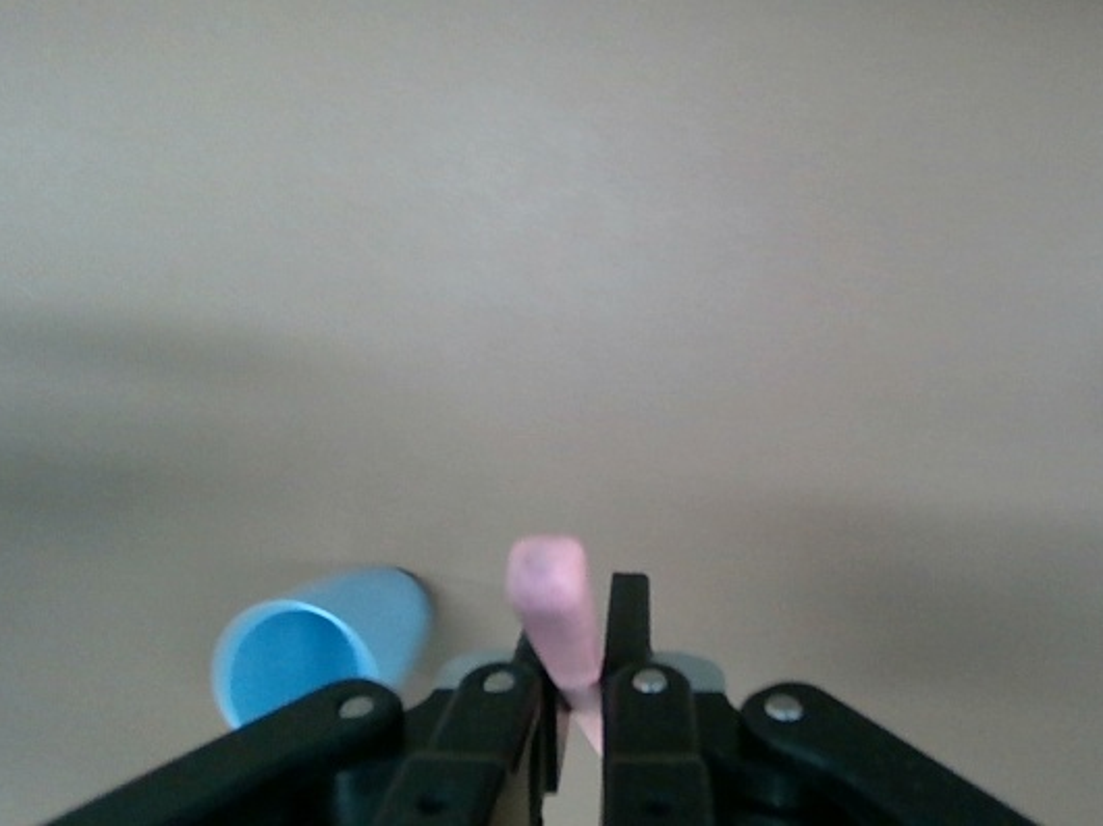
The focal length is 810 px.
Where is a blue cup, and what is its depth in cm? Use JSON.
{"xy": [358, 623], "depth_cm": 39.4}
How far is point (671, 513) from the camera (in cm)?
47.1
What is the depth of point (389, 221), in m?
0.487
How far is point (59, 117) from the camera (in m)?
0.509
